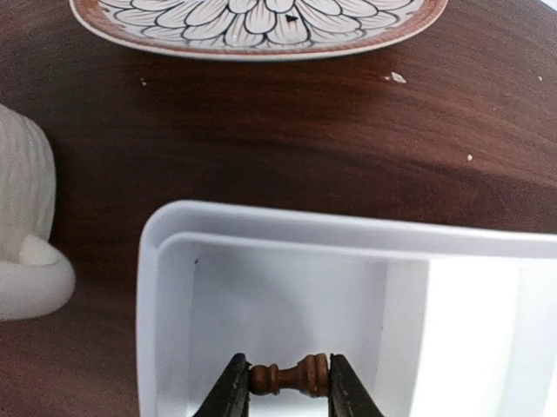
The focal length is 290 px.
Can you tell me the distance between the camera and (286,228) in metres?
0.075

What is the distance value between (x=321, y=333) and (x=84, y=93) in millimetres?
164

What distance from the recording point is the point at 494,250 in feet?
0.262

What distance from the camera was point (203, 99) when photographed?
0.123 metres

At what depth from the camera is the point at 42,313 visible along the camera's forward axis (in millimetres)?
68

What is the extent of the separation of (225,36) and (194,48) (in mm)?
36

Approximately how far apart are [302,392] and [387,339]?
1.71 inches

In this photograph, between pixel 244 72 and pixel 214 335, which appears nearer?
pixel 214 335

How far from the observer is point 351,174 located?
12.2 cm

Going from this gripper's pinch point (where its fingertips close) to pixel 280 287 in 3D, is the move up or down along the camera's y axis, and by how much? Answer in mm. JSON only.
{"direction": "up", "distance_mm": 26}

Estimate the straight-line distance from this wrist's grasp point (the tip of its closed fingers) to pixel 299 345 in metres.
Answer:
0.015

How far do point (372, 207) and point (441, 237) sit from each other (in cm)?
4.5

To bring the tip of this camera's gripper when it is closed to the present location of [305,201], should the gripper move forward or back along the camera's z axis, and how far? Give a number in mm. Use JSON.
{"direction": "forward", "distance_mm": 26}

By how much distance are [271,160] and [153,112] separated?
2.37 inches

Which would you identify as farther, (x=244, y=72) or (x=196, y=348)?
(x=244, y=72)

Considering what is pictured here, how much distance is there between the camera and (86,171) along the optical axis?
0.114 m

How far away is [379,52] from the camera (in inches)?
5.26

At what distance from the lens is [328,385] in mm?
82

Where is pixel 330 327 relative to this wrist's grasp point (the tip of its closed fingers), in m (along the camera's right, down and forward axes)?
(0.016, -0.010, 0.016)

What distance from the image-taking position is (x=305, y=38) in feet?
0.371

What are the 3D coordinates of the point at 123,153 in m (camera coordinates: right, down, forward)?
(-0.074, -0.029, 0.116)

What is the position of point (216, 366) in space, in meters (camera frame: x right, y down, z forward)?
(-0.028, 0.059, 0.104)

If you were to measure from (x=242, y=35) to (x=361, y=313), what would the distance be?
0.132m

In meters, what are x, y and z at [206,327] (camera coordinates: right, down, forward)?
(-0.031, 0.043, 0.106)

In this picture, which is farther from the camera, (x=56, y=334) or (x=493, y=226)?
(x=493, y=226)
